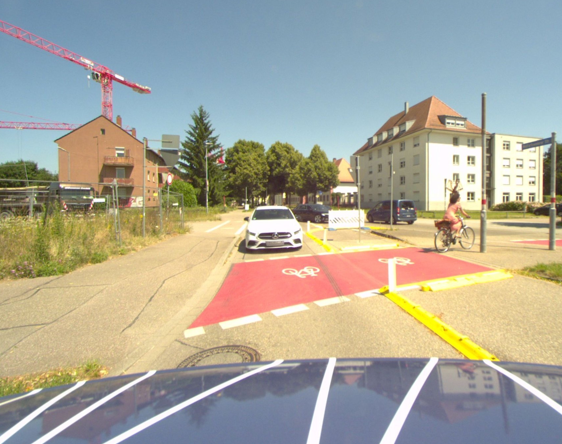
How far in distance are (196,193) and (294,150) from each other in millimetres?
26707

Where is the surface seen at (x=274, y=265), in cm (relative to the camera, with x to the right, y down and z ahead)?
(-9, 115, 816)

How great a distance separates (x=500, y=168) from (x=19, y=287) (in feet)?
173

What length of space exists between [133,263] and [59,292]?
2353 mm

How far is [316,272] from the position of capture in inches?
284

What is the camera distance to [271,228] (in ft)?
31.9

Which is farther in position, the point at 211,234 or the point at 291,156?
the point at 291,156

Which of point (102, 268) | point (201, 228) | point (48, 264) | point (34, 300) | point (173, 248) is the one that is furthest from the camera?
point (201, 228)

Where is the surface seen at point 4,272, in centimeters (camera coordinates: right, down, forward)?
(-517, 93, 688)

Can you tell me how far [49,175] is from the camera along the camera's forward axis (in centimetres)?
6241

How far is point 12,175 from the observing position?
68047mm

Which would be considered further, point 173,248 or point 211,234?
point 211,234

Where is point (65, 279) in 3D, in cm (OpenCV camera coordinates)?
(-432, 117, 718)

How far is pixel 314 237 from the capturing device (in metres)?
14.3

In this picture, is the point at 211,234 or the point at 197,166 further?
the point at 197,166

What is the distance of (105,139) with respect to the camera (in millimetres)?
43706

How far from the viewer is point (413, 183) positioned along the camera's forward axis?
4254 centimetres

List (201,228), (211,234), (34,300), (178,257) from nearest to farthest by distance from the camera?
(34,300), (178,257), (211,234), (201,228)

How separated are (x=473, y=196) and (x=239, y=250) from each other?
140ft

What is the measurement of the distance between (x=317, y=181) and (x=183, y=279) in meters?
43.1

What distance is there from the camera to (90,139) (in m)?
43.4

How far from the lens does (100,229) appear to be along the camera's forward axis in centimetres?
1185

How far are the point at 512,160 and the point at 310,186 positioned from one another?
3251 cm
